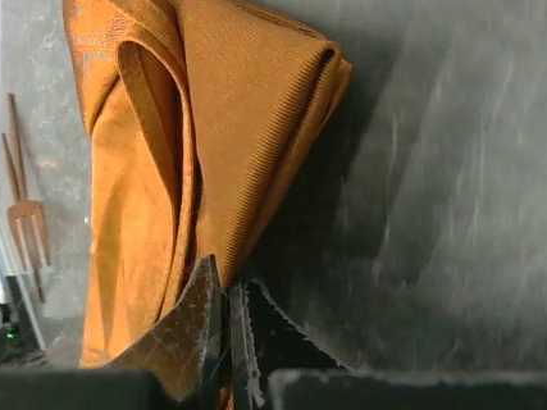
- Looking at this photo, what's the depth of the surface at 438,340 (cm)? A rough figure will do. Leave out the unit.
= 11
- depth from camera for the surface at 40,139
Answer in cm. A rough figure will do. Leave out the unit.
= 42
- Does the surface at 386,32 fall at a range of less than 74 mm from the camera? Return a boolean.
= false
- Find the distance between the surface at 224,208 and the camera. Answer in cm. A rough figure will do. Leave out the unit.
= 14
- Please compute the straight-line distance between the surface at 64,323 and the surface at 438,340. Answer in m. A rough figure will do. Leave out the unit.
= 0.33
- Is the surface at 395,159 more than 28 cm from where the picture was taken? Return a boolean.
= false
